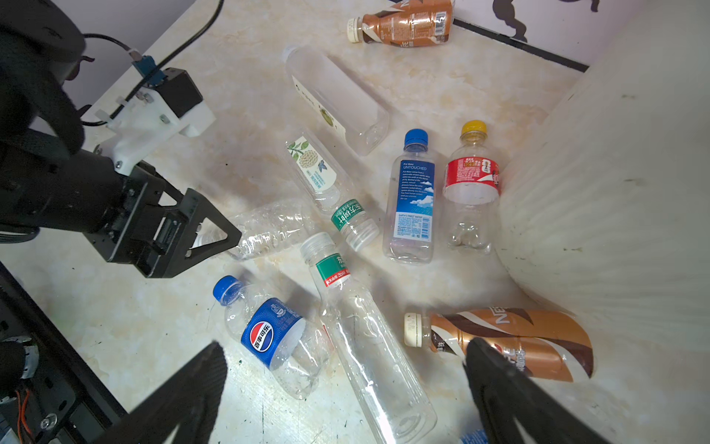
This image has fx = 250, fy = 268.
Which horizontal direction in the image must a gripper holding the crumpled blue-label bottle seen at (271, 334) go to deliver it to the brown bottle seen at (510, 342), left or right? Right.
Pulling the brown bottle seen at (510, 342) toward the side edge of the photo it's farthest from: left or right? Left.
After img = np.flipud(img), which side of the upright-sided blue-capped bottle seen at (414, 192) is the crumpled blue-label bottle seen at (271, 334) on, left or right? Left.
